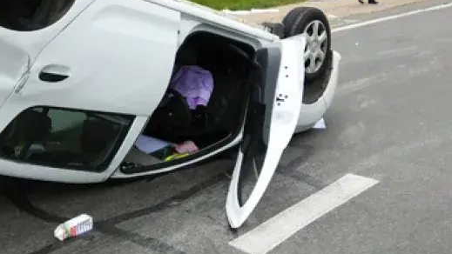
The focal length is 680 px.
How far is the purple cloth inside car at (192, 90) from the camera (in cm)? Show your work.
Endpoints: (192, 65), (192, 110)
True span ~ 28.5 cm
Apparent span = 110 - 65 = 45 px
Distance = focal length * true span / apparent span = 680 * 28.5 / 45 = 430.7 cm
